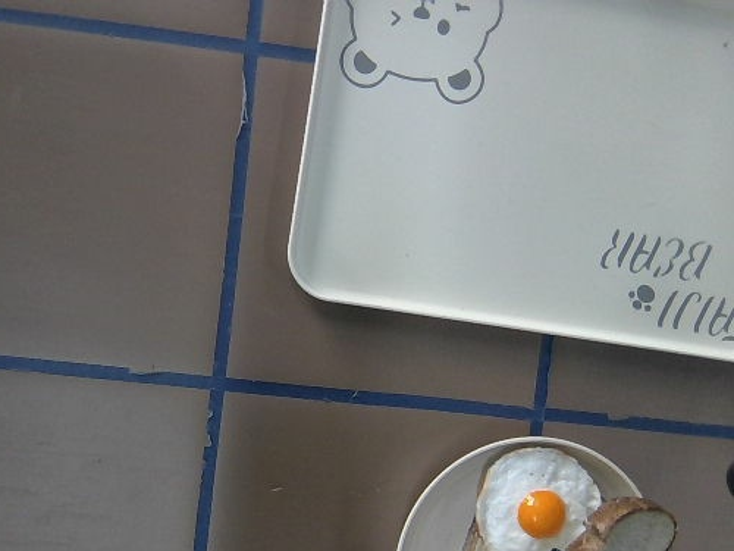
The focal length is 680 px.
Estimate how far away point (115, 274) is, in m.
0.483
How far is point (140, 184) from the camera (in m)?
0.480
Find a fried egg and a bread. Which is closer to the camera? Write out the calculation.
Fried egg: at (536, 500), depth ≈ 48.1 cm
Bread: at (624, 542), depth ≈ 42.5 cm
Comparison: 42.5 < 48.1
Answer: bread
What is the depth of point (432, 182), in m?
0.491
